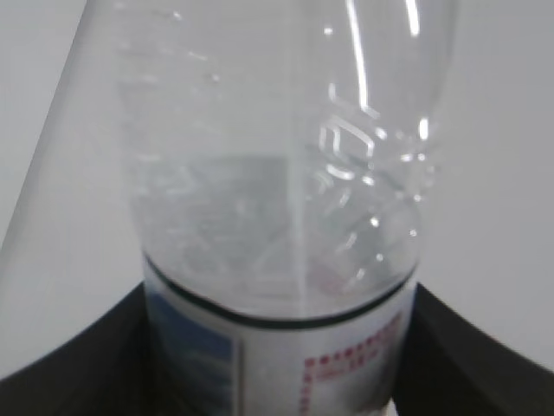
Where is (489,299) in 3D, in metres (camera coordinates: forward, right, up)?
(0.285, 0.140, -0.071)

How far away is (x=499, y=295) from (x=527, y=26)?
199 millimetres

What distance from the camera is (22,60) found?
402 mm

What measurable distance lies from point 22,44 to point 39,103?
5.5 centimetres

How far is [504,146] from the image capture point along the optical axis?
0.305m

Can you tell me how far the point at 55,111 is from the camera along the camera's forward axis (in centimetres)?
41.5

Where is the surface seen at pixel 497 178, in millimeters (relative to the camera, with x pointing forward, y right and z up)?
(302, 154, 10)

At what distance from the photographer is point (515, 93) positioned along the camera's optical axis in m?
0.311

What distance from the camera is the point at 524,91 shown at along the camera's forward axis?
0.309 meters

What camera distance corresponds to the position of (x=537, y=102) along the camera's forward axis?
30.4 centimetres

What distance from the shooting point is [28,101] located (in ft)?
1.338

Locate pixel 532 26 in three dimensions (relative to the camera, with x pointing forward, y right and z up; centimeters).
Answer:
(31.7, 18.8, 12.3)

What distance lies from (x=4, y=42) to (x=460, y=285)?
1.432 feet

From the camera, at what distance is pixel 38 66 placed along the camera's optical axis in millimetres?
412

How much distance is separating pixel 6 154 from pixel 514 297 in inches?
17.17

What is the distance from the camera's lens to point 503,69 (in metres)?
0.318
